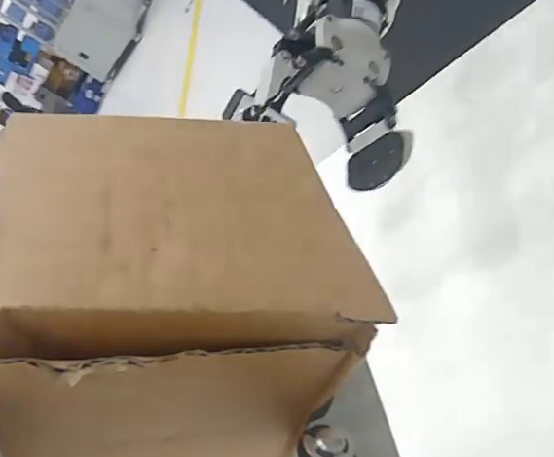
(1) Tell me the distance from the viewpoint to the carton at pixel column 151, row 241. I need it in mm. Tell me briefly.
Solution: 85 millimeters or so.
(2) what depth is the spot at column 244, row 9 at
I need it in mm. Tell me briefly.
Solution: 3383 millimeters, roughly.
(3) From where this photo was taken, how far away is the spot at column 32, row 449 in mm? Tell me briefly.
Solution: The depth is 84 millimeters.
